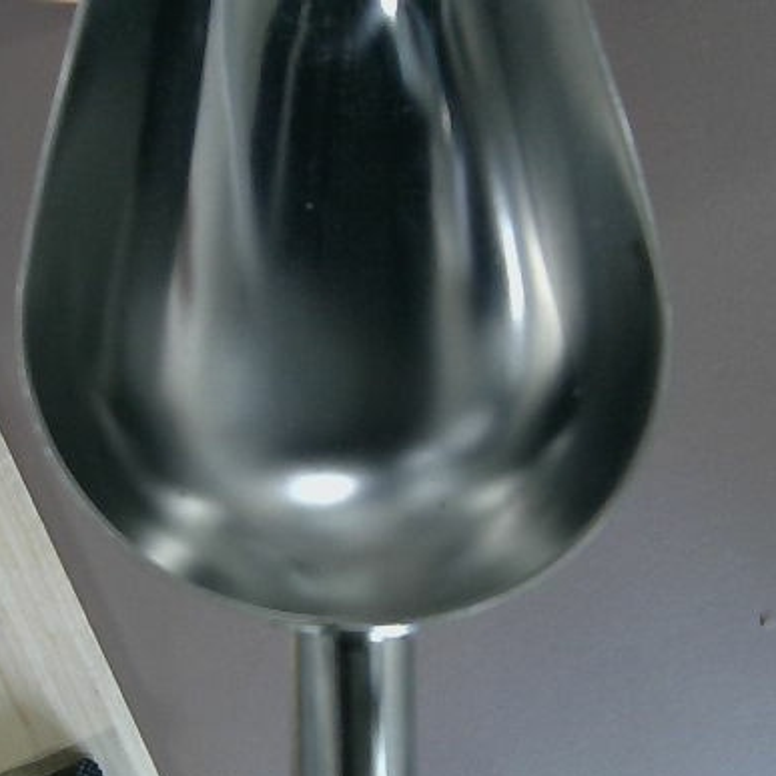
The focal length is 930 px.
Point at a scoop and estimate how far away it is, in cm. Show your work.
Position in the image: (341, 299)
Opposite edges: (75, 481), (620, 481)
Size in pixels = 620 - 75 = 545 px
Real size ≈ 8.0 cm
Distance from the camera = focal length × real size / size in pixels = 930 × 8.0 / 545 = 13.7 cm
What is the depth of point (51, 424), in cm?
13.8
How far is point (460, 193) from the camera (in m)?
0.140
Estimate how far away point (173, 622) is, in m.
0.399
